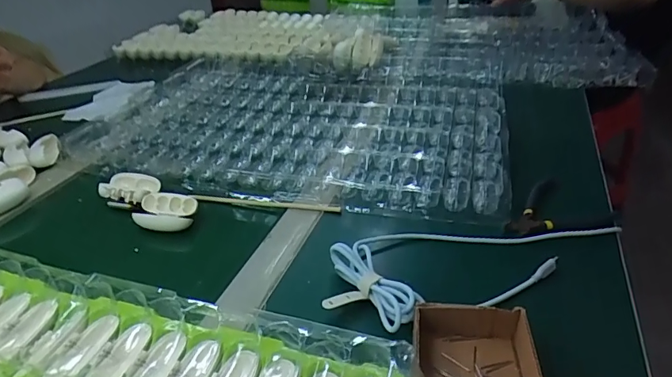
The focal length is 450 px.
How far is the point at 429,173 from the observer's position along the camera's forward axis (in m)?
0.555

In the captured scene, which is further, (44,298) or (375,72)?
(375,72)

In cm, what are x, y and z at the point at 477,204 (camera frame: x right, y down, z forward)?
(15.2, 1.8, 48.5)

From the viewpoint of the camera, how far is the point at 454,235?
45.8 centimetres

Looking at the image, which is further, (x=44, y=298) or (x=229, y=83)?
(x=229, y=83)

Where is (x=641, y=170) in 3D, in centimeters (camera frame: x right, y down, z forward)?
(104.8, -6.1, 154.4)

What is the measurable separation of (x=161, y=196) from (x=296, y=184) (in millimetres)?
152

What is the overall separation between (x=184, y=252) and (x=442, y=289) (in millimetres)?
282

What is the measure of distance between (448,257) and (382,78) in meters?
0.412

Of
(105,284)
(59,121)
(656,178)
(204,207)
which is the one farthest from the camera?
(656,178)

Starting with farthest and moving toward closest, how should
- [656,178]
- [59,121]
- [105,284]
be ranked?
1. [656,178]
2. [59,121]
3. [105,284]

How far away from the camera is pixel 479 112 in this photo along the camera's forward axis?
26.76 inches

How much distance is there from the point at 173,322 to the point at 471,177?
0.355m

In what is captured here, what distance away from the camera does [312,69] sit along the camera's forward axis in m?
0.794

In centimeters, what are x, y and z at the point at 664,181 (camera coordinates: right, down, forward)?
(114.2, -2.3, 156.6)

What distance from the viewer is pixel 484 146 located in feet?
1.945

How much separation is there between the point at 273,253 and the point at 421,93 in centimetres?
42.1

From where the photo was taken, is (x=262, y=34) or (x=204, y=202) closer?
(x=204, y=202)

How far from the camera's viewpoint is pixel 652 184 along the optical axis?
5.129ft

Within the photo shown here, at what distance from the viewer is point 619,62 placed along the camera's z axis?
744 mm

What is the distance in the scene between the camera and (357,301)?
38.3 cm

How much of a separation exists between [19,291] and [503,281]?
0.448m

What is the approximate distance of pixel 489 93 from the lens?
0.734 m
